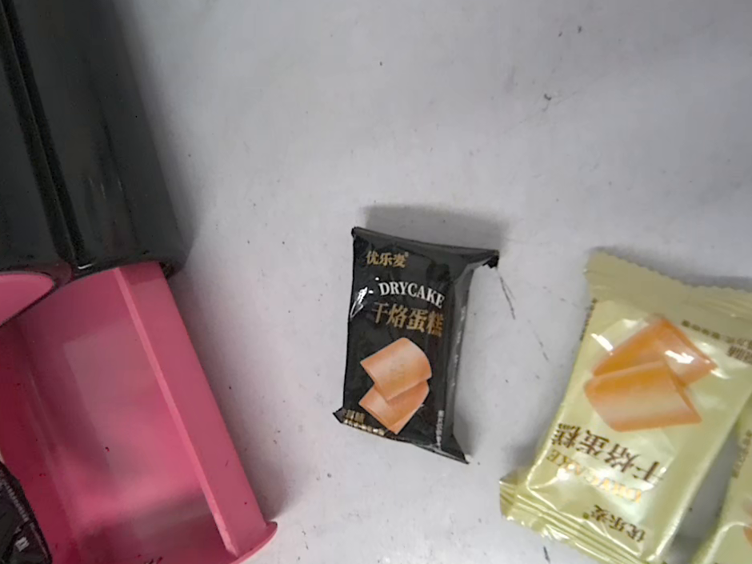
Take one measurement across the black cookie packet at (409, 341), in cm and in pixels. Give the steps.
Real size ~ 6.6 cm
Endpoints: (394, 438), (425, 242)
Apparent size = sqrt((425 - 394)**2 + (438 - 242)**2) = 198 px
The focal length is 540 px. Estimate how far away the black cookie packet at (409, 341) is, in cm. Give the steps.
Depth = focal length * real size / apparent size = 540 * 6.6 / 198 = 18.0 cm
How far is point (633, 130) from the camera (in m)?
0.156
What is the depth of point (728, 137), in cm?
14.4
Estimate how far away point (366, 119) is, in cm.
20.3
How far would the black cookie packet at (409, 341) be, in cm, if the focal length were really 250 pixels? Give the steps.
Depth = focal length * real size / apparent size = 250 * 6.6 / 198 = 8.3 cm
